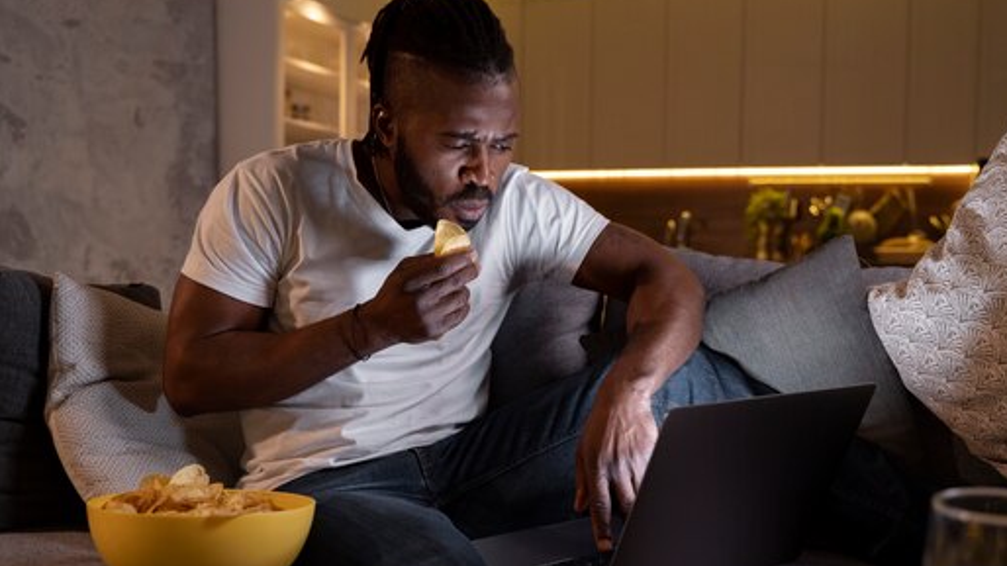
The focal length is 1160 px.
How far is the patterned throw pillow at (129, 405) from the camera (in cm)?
175.3
